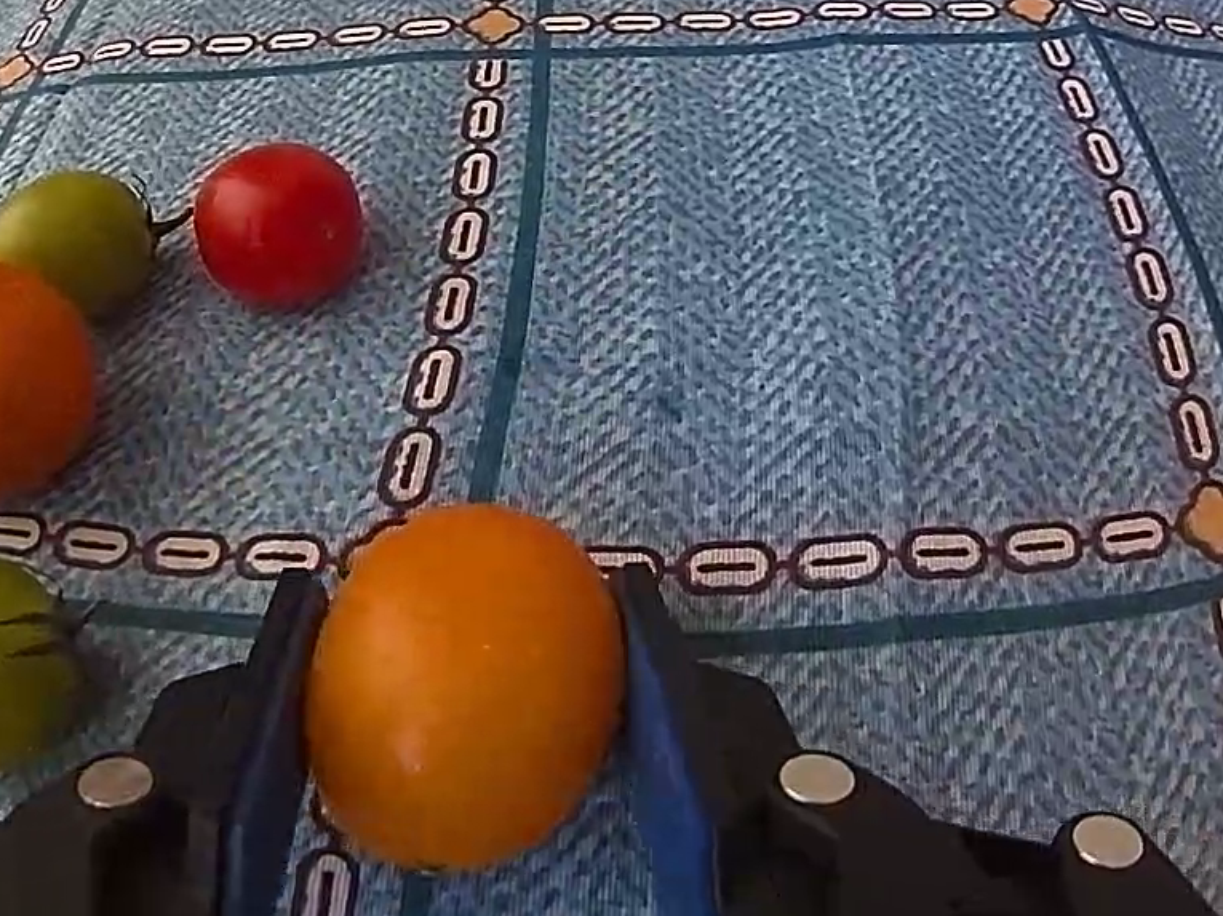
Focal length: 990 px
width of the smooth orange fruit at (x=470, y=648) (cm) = 3
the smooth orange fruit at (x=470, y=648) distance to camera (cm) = 10
